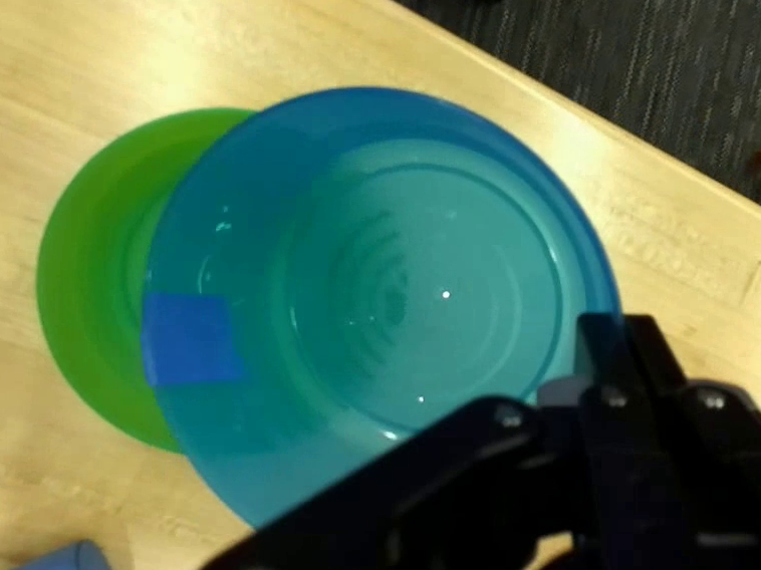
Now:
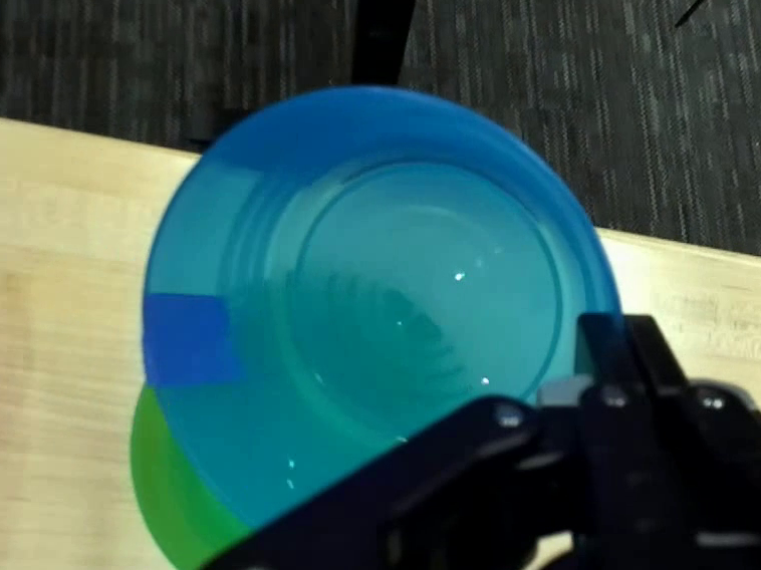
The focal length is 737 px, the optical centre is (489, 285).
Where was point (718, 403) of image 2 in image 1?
on the gripper
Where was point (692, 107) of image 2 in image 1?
out of view
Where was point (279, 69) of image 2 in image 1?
out of view
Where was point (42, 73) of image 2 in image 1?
out of view
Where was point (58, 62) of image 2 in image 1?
out of view
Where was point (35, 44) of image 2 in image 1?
out of view
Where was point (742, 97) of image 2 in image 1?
out of view
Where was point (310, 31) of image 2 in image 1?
out of view
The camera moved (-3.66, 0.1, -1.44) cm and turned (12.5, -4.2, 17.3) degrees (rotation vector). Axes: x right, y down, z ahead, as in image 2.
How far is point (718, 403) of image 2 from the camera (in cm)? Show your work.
Match in image 1: it moves with the camera, so can't triangulate
Depth by eye ≈ 12.5 cm
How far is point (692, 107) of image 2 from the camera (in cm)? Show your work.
Match in image 1: out of view, so can't triangulate
Depth by eye ≈ 149.2 cm
